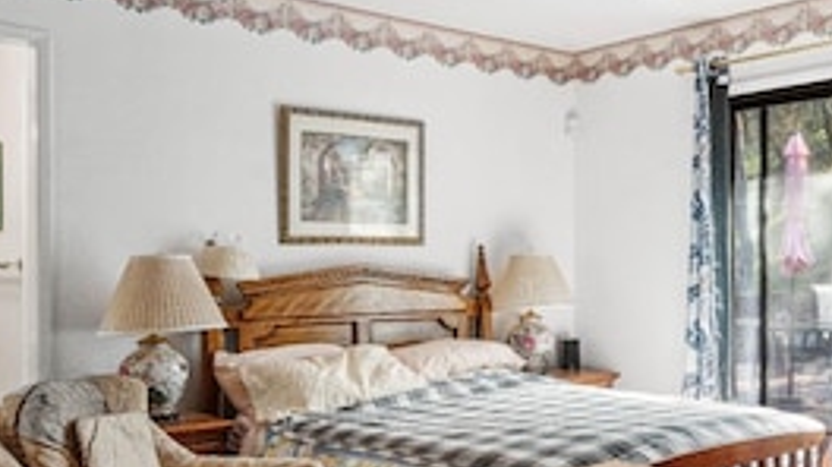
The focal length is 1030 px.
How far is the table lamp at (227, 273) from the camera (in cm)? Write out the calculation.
Edge pixels: (202, 242), (243, 286)
Real size ≈ 27.2 cm
Size in pixels = sqrt((243 - 202)^2 + (286 - 242)^2) = 60 px
Depth = focal length * real size / size in pixels = 1030 * 27.2 / 60 = 466.9 cm
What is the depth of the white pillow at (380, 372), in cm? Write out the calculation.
Edge pixels: (346, 375), (422, 376)
Real size ≈ 33.9 cm
Size in pixels = sqrt((422 - 346)^2 + (376 - 375)^2) = 76 px
Depth = focal length * real size / size in pixels = 1030 * 33.9 / 76 = 459.4 cm
